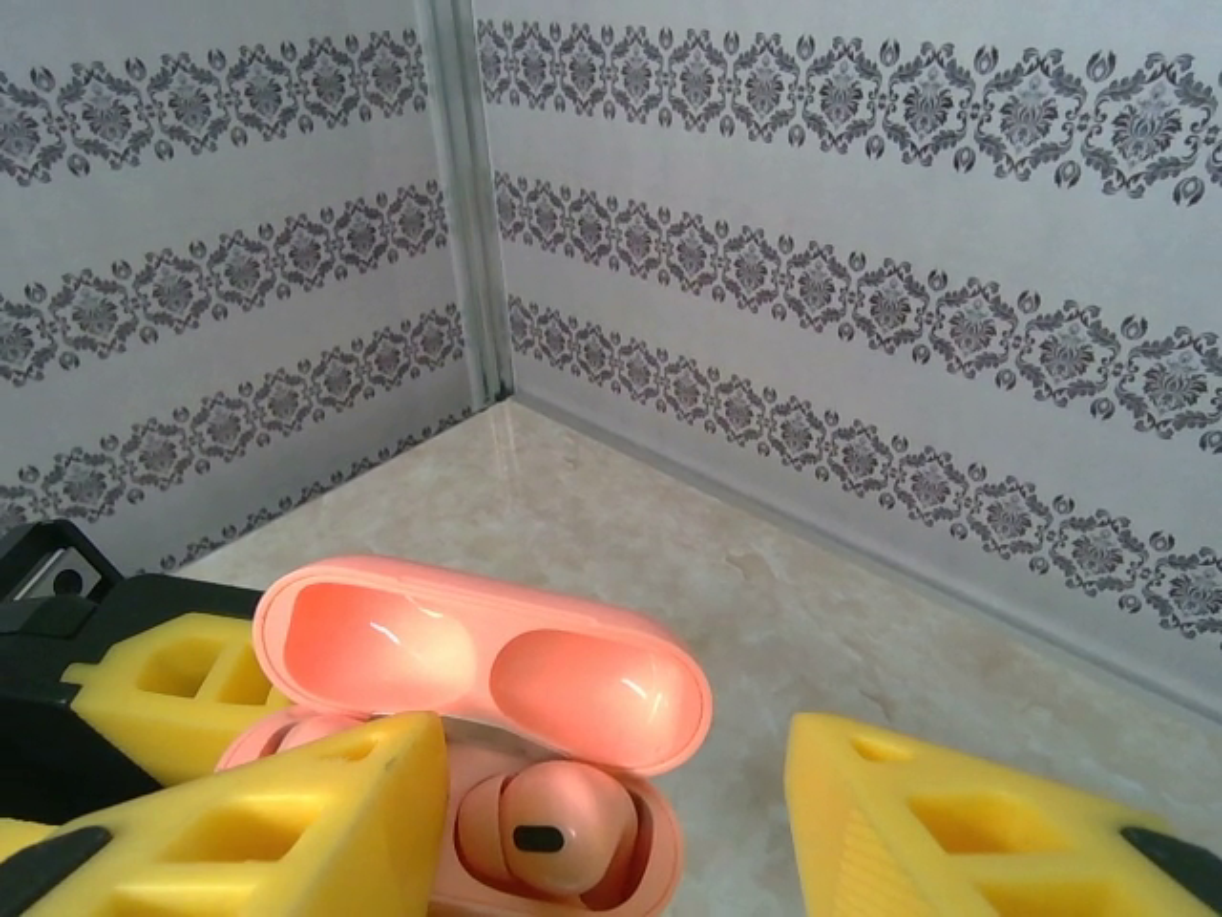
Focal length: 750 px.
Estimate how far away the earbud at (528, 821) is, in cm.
9.3
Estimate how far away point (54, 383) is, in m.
0.580
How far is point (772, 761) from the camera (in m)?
0.472
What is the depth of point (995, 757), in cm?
46.8
